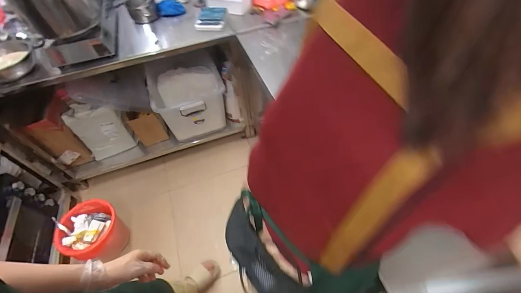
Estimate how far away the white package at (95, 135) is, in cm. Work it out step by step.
Edge pixels: (73, 103), (116, 154)
Real size ≈ 41.8 cm
Apparent size = √((116 − 73)² + (154 − 103)²) = 67 px
Focal length ≈ 240 px
Depth = focal length × real size / apparent size = 240 × 41.8 / 67 = 149.7 cm
